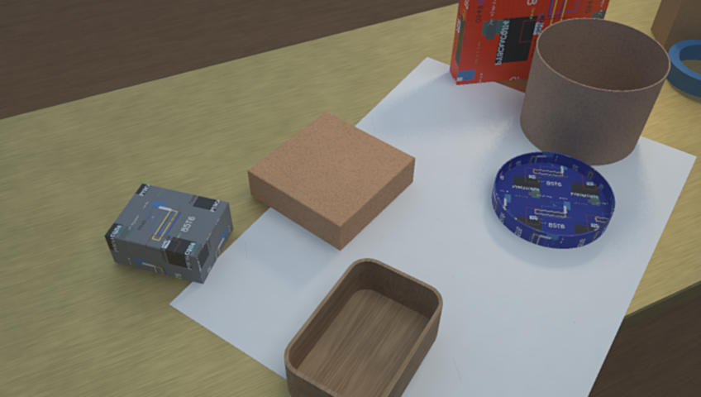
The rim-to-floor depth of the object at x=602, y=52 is 3.8 in.
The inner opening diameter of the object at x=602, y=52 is 5.5 in.
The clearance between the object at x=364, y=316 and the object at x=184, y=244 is 4.9 in.
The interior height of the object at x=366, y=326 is 1.7 in.
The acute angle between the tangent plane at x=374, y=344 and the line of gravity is 90°.
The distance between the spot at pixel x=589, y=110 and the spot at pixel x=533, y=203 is 4.5 in.
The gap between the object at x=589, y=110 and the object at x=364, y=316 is 10.7 in.
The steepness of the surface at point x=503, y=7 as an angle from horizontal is 90°.
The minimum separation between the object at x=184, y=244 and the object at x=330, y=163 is 1.8 in.
